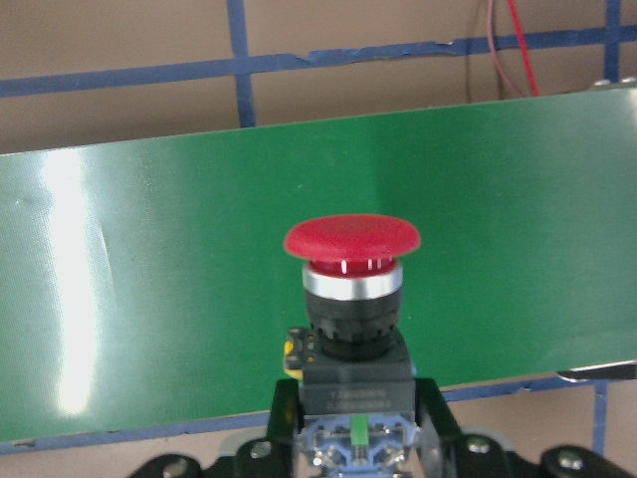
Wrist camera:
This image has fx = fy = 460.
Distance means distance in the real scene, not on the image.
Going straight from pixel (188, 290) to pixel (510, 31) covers 0.248 metres.
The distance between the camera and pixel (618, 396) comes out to 0.344 metres.
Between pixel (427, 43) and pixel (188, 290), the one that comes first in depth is pixel (188, 290).
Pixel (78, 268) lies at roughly 0.228 metres from the camera.
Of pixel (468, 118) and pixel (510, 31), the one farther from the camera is pixel (510, 31).
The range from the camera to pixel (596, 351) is 0.253 metres.
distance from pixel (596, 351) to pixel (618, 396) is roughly 0.129 metres
